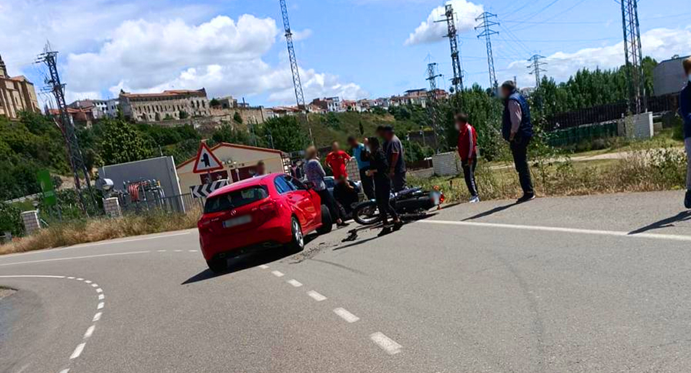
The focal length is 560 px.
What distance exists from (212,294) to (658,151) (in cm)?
819

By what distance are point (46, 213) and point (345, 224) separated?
26.3 metres

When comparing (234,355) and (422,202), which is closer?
(234,355)

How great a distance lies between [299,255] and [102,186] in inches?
1085

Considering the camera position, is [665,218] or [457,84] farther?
[457,84]

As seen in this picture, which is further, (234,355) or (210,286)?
(210,286)

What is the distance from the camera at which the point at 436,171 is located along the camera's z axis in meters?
46.8

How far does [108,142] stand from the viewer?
72812 millimetres

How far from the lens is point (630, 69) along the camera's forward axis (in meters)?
52.5

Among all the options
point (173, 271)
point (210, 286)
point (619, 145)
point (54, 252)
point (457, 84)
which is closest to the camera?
point (210, 286)

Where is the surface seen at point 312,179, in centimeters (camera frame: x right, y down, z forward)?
(-78, -17, 1347)

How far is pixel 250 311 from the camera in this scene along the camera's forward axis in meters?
7.10

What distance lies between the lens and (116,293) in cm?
1070

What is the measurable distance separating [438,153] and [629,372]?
47.3 meters

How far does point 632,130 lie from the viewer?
59.0ft

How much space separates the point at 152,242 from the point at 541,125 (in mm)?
12854

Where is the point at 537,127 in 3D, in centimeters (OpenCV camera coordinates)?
(424, -130, 1246)

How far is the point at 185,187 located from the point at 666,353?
58.0 m

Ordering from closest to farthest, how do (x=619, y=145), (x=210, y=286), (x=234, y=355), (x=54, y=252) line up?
(x=234, y=355) → (x=210, y=286) → (x=619, y=145) → (x=54, y=252)

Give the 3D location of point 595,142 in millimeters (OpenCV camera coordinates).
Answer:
(22068, -3930, 49844)

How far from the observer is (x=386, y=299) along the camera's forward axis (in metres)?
6.34

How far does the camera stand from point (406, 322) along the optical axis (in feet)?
17.8

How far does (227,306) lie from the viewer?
762 cm
